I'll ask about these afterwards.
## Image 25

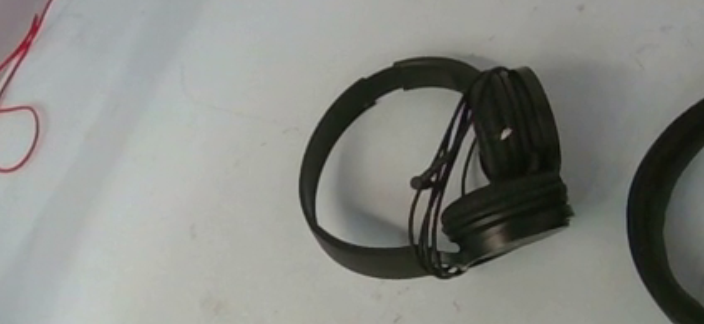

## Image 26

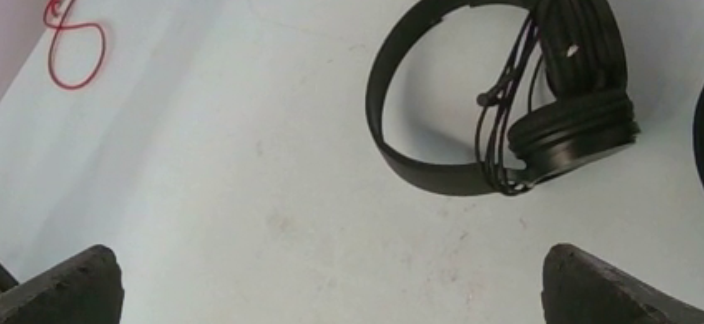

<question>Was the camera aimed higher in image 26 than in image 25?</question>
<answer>no</answer>
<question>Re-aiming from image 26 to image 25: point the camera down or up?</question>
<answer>up</answer>
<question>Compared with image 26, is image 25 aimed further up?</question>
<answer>yes</answer>
